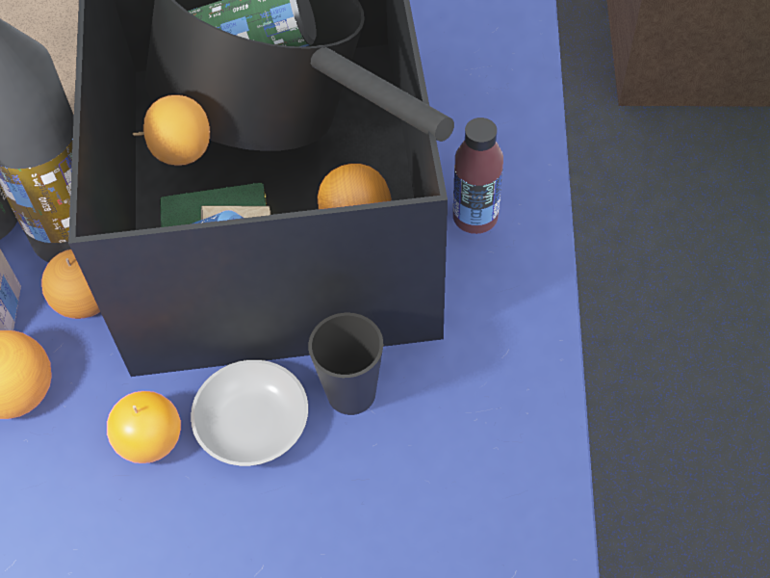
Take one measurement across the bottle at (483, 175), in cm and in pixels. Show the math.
Actual span ≈ 4.5 cm
Edges: (455, 174), (502, 176)
Apparent span = √((502 - 455)² + (176 - 174)²) = 47 px
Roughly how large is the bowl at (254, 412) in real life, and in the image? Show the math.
Actual span ≈ 10.5 cm
Edges: (192, 412), (307, 412)
Apparent span = 307 - 192 = 115 px
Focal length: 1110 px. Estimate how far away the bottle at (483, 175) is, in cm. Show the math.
Depth = focal length · actual span / apparent span = 1110 · 4.5 / 47 = 106.3 cm
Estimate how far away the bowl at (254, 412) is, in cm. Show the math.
Depth = focal length · actual span / apparent span = 1110 · 10.5 / 115 = 101.3 cm
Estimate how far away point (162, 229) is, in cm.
87.2
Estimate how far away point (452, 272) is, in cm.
110.7
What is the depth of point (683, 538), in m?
1.86
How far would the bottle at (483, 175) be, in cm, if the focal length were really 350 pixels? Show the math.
Depth = focal length · actual span / apparent span = 350 · 4.5 / 47 = 33.5 cm
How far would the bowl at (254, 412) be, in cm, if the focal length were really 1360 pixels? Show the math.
Depth = focal length · actual span / apparent span = 1360 · 10.5 / 115 = 124.2 cm
